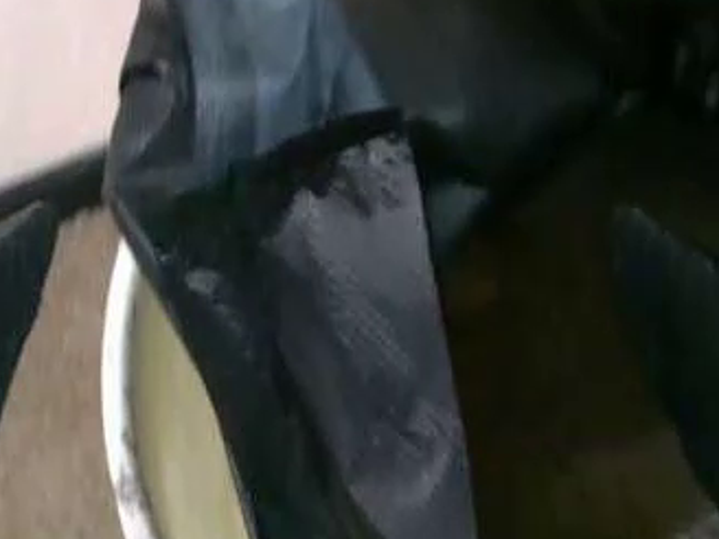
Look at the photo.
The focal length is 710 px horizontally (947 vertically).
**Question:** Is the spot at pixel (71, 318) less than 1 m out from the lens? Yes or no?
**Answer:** yes

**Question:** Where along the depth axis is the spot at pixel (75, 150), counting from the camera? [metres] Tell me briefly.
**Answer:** Looks like 0.547 m.

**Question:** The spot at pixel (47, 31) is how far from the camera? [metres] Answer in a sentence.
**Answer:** I'd say 0.467 m.

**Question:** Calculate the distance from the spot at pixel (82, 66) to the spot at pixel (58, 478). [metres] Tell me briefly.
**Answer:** About 0.227 m.

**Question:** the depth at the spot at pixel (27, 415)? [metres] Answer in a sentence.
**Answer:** The depth is 0.516 m.

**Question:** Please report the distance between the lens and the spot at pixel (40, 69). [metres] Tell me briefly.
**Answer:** Looks like 0.483 m.

